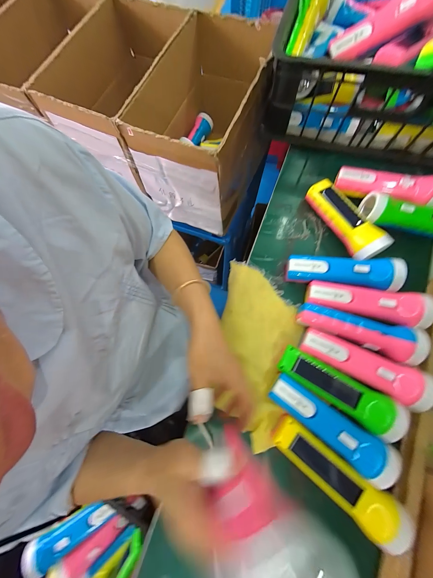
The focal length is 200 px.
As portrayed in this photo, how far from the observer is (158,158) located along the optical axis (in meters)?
0.403

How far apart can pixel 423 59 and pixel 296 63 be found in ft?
0.557

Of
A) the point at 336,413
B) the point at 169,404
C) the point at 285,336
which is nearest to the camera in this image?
the point at 336,413

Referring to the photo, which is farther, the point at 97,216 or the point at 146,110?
the point at 146,110

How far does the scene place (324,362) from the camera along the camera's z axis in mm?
299

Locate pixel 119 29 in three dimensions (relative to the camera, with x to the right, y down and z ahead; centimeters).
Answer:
(-25.2, -66.9, 52.0)

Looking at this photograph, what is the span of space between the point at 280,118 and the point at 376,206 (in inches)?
9.89

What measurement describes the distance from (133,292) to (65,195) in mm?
117

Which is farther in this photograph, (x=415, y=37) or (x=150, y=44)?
(x=150, y=44)

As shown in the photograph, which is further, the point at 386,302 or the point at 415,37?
the point at 415,37

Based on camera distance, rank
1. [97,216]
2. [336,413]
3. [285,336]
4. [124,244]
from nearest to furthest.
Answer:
1. [97,216]
2. [124,244]
3. [336,413]
4. [285,336]

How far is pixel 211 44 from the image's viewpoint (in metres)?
0.488

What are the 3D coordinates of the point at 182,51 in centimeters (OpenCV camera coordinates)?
(-7.6, -51.8, 44.6)

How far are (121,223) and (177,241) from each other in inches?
5.24

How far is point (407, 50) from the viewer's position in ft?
1.044

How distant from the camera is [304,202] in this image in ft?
1.341

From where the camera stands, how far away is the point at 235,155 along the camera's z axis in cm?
41.8

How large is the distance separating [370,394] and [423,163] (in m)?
0.448

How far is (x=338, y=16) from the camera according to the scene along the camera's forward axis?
406 millimetres

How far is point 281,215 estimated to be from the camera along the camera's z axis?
0.398 meters

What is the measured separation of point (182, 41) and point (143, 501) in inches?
38.48

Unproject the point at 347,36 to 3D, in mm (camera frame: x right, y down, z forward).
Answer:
(218, -421, 351)

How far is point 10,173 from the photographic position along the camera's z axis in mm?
129
